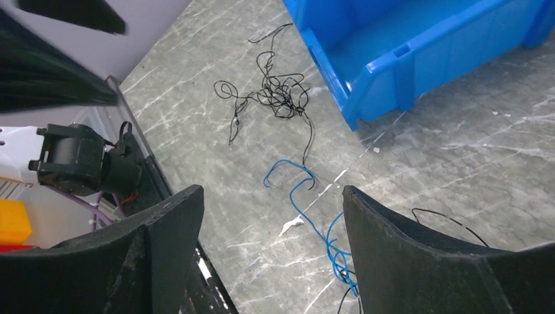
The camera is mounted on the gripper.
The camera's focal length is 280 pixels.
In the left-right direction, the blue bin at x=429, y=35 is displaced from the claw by 4.8 in to the right.
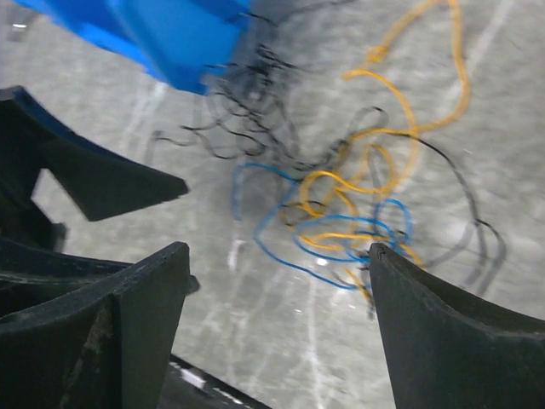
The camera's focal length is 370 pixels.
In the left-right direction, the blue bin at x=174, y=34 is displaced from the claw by 2.9 in to the left.
